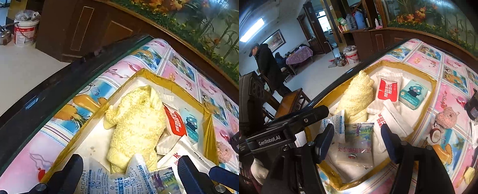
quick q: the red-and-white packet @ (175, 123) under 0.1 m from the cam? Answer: nope
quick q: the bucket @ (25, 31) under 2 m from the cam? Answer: yep
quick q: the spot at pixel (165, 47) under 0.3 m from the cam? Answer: nope
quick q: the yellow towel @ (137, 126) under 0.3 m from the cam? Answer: yep
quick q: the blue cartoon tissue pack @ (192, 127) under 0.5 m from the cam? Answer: yep
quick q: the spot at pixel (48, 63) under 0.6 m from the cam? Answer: nope
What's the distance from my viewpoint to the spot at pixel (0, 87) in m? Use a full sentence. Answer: The z-distance from the camera to the spot at pixel (0, 87) is 1.013 m.
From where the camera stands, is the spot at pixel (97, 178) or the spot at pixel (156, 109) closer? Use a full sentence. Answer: Comparing how far the spot at pixel (97, 178) and the spot at pixel (156, 109) are from the camera, the nearer is the spot at pixel (97, 178).
